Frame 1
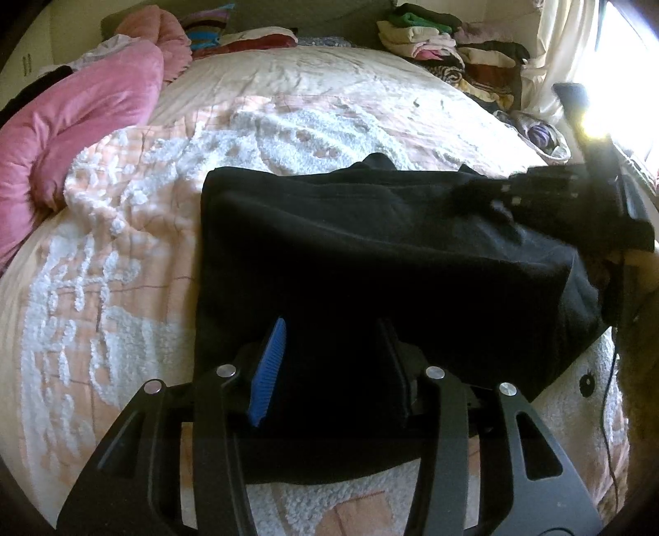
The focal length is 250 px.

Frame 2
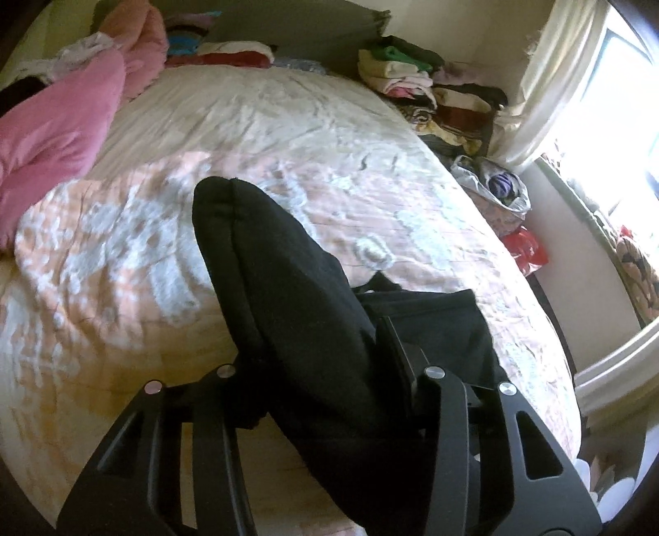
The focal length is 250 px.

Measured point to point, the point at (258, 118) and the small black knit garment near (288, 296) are 627 mm apart.
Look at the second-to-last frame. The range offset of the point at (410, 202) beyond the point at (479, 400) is 133 mm.
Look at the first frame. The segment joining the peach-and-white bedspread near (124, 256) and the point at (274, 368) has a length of 167 mm.
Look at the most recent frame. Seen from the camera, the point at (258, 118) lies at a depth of 565 mm.
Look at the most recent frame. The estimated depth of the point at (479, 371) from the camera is 251 mm.
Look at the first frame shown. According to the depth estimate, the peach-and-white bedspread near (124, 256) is 159 mm from the camera.
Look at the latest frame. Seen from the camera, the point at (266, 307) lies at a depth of 97 mm.
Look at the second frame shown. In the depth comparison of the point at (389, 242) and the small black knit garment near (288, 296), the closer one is the small black knit garment near (288, 296).
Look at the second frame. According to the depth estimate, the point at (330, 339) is 96 mm from the camera.
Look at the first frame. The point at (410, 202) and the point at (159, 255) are 203 mm apart.
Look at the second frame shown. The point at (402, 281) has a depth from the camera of 340 mm.
